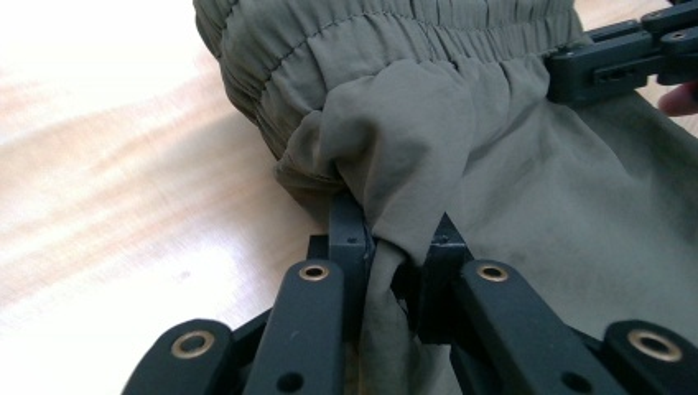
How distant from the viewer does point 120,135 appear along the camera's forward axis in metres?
0.130

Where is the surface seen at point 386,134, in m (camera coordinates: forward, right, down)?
(0.082, 0.008, -0.015)

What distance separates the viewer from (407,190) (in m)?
0.084

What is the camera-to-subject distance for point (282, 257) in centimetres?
12.9

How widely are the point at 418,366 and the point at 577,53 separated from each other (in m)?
0.158

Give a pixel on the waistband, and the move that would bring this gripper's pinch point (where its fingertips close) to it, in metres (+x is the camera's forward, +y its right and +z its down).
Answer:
(387, 38), offset (-0.018, 0.001, -0.050)

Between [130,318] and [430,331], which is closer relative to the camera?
[430,331]

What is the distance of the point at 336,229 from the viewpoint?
86 millimetres

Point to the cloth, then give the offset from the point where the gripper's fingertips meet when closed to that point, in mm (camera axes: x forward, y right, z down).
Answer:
[395,239], offset (-32, 1, 2)

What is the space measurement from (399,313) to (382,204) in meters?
0.026

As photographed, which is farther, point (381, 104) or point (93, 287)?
point (93, 287)

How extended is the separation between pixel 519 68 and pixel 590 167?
2.37 inches

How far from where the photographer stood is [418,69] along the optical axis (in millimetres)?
95

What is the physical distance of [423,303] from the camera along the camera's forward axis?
81 millimetres

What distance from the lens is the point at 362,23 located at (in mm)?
94

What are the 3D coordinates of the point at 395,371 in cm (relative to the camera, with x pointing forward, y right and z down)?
(8.2, 1.1, 4.0)

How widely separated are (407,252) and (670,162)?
7.21 inches

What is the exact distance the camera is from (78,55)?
13.9 cm
